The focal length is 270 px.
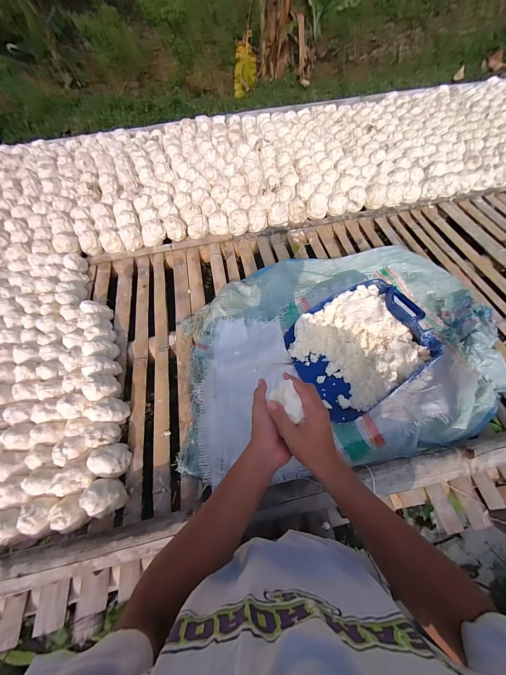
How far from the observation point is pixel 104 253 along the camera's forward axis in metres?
1.042

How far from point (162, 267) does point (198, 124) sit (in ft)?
3.182

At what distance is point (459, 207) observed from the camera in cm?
113.1

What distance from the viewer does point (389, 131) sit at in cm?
132.8

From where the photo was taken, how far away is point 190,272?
0.994 metres

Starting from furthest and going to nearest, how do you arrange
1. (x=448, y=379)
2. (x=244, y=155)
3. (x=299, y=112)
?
1. (x=299, y=112)
2. (x=244, y=155)
3. (x=448, y=379)

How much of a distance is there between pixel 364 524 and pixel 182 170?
55.17 inches

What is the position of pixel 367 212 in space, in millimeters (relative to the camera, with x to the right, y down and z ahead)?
(478, -524, 1133)

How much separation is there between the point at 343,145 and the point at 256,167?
449 millimetres

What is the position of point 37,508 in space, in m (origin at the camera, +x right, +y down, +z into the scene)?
(-0.416, 0.331, 0.522)

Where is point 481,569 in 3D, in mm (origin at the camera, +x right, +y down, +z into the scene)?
(882, 897, 1043)

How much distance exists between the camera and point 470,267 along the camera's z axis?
0.946m

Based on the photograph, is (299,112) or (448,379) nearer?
(448,379)

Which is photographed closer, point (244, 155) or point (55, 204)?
point (55, 204)

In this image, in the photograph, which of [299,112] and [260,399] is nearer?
[260,399]

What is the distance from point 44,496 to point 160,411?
275 mm

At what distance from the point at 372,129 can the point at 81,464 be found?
1.800 metres

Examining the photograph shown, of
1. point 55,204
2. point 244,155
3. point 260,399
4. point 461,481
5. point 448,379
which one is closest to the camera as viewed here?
point 260,399

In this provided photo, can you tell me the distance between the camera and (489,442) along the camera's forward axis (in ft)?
1.802

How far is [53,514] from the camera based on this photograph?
20.28 inches

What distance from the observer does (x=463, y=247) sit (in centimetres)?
100.3

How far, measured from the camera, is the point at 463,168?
1.119 m

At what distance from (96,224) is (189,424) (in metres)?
0.869
